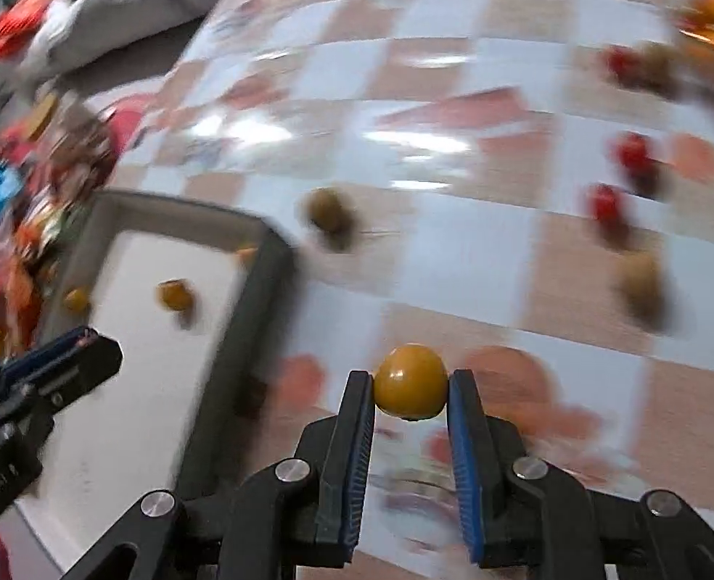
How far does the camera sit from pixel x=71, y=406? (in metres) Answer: 0.308 m or so.
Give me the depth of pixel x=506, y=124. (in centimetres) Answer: I'd say 23.5 cm.
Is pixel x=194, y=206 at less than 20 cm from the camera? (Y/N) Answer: N
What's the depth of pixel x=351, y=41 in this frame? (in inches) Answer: It's 12.3 in away.
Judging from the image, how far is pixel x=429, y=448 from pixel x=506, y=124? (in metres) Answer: Roughly 0.182 m in a straight line.
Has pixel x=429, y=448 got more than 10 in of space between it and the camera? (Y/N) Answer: N
